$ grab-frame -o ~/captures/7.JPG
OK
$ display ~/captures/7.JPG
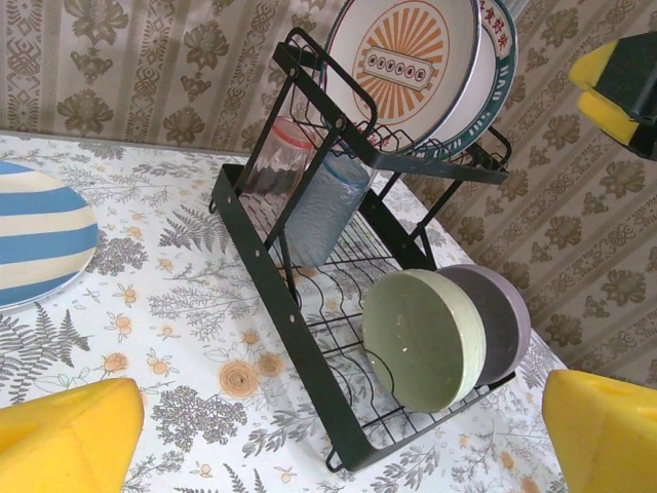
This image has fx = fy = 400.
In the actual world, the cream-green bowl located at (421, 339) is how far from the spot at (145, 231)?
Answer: Just about 14.2 inches.
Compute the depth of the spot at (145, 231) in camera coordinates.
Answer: Looks like 19.3 inches.
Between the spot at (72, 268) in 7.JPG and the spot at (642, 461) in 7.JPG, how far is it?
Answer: They're about 17.7 inches apart.
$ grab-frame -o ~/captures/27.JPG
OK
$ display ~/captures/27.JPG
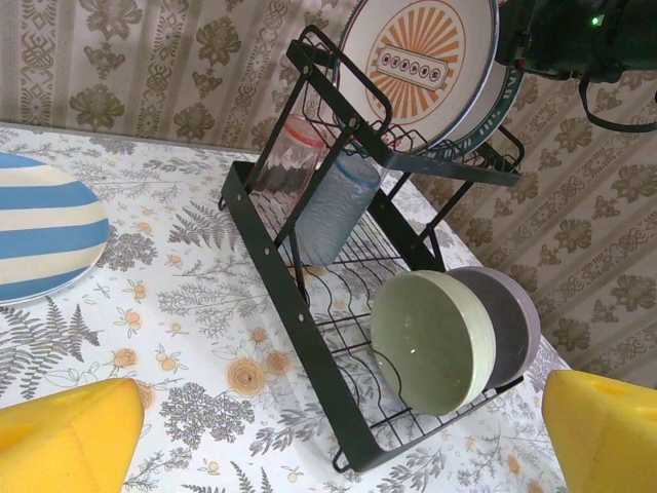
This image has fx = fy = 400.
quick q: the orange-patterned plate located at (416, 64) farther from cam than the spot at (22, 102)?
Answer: No.
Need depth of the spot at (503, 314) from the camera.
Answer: The camera is 18.2 inches from the spot at (503, 314).
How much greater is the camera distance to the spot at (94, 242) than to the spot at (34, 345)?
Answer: 3.2 inches.
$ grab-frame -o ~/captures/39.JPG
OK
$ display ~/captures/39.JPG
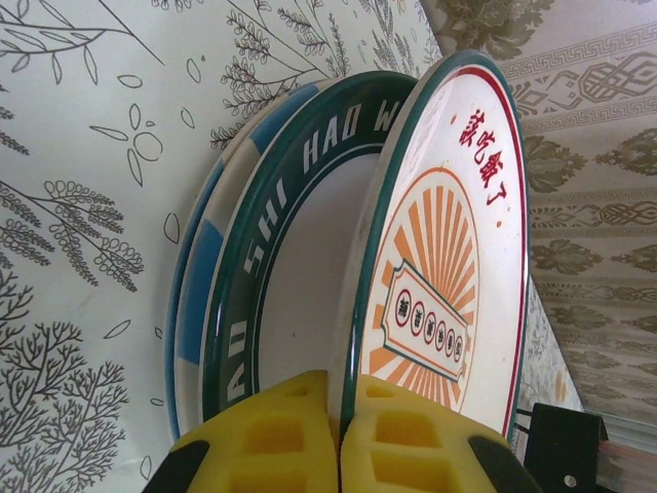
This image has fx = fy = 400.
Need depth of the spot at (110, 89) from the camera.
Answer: About 4.1 inches.
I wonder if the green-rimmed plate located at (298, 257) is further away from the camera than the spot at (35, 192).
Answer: Yes.
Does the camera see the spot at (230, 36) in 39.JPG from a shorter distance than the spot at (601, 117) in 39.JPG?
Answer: Yes.
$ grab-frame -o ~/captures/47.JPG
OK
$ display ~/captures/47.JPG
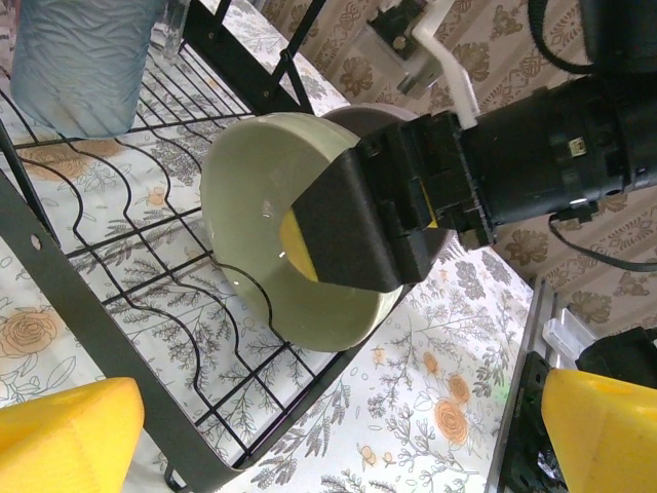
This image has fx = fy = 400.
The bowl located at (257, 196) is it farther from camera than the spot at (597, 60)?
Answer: Yes.
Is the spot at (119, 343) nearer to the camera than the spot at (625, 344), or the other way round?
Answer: The nearer one is the spot at (119, 343).
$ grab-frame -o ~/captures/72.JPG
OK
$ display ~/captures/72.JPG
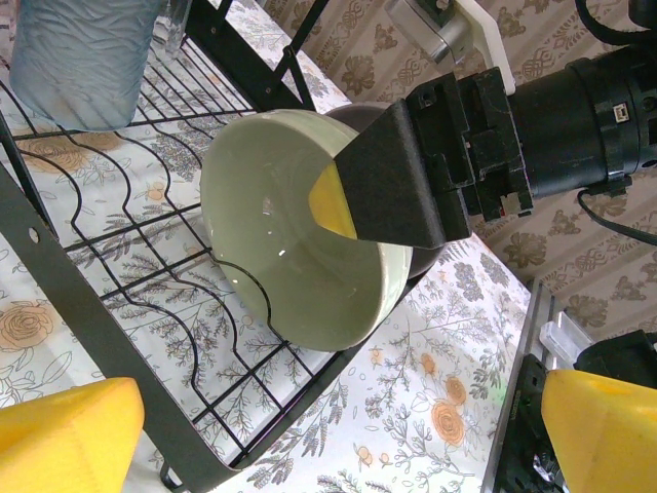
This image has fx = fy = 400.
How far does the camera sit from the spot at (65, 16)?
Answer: 9.4 inches or so.
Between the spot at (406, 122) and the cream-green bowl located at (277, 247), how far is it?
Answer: Around 6.5 inches.
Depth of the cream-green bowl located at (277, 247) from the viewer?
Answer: I'd say 11.8 inches.
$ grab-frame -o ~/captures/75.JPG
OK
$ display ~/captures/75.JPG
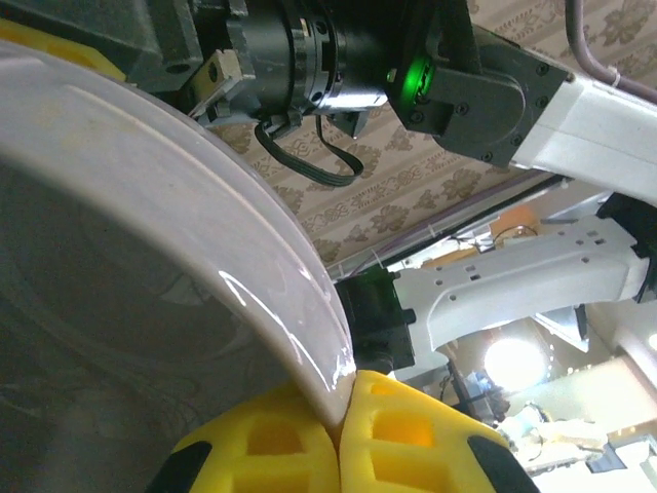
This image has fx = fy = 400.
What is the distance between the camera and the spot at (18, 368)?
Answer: Maybe 4.8 inches.
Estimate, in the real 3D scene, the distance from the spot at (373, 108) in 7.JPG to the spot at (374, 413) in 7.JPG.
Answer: 13.1 inches
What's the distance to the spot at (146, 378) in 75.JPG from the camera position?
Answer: 5.2 inches, roughly.
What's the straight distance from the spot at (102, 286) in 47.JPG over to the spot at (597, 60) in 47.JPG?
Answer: They're about 11.6 inches apart.
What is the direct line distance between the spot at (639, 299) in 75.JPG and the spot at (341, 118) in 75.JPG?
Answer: They're about 12.1 inches apart.
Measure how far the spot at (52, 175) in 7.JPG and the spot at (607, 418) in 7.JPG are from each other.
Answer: Around 22.8 inches.
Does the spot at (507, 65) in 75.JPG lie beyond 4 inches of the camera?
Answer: Yes.
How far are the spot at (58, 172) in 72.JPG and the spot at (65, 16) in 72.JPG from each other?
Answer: About 4.2 inches apart.
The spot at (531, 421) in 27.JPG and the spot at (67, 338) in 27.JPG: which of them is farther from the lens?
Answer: The spot at (531, 421) in 27.JPG lies farther out.
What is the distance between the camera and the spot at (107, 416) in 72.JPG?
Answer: Depth: 3.3 inches.
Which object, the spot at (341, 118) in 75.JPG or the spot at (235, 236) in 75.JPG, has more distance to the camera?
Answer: It would be the spot at (341, 118) in 75.JPG.
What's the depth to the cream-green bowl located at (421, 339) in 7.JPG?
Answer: 18.6 inches from the camera.
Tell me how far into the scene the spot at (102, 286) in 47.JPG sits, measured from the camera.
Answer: It's 10.4 inches away.
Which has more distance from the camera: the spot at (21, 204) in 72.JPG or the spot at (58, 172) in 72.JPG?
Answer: The spot at (58, 172) in 72.JPG is further.
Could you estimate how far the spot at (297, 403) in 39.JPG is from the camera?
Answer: The camera is 3.0 inches from the spot at (297, 403) in 39.JPG.
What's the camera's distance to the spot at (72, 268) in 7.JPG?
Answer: That's 15.5 inches.
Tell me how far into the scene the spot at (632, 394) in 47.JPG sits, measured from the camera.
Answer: Approximately 3.0 inches.
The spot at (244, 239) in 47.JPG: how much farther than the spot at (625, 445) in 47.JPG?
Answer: Around 9.1 inches, I think.
